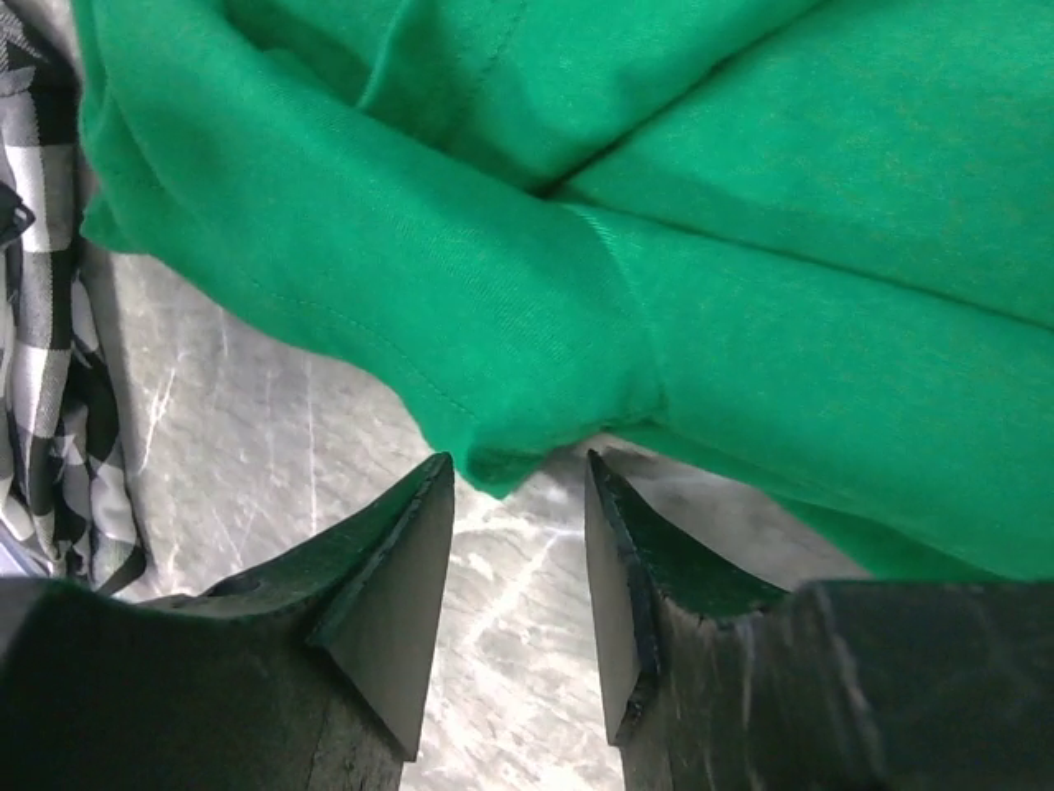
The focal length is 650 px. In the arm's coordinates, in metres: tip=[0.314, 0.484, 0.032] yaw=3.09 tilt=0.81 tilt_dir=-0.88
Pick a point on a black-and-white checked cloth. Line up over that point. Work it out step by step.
Black-and-white checked cloth: at (41, 328)
Where the gripper would land: (519, 471)
Offset right in the image ≈ -0.220 m
Offset up in the image ≈ 0.012 m
Image right, in the arm's axes = (cos(yaw), sin(yaw)) = (cos(3.09), sin(3.09)) = (-0.999, 0.052)
Image up, in the arm's axes = (-sin(yaw), cos(yaw)) = (-0.052, -0.999)
Move = offset right · image right + offset up · image up = -0.220 · (-0.999, 0.052) + 0.012 · (-0.052, -0.999) = (0.219, -0.023) m
Target = tip + move = (0.314, 0.484) + (0.219, -0.023) = (0.533, 0.461) m
Distance to move = √(0.219² + (-0.023)²) = 0.220 m
Already lined up (within 0.02 m)? 0.220 ≥ 0.02, so no
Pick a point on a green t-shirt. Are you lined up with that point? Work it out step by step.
Green t-shirt: at (740, 248)
Where the gripper would land: (519, 471)
Offset right in the image ≈ 0.046 m
Offset up in the image ≈ 0.052 m
Image right, in the arm's axes = (cos(yaw), sin(yaw)) = (cos(3.09), sin(3.09)) = (-0.999, 0.052)
Image up, in the arm's axes = (-sin(yaw), cos(yaw)) = (-0.052, -0.999)
Move = offset right · image right + offset up · image up = 0.046 · (-0.999, 0.052) + 0.052 · (-0.052, -0.999) = (-0.049, -0.050) m
Target = tip + move = (0.314, 0.484) + (-0.049, -0.050) = (0.265, 0.434) m
Distance to move = √((-0.049)² + (-0.050)²) = 0.070 m
Lined up (within 0.02 m)? 0.070 ≥ 0.02, so no
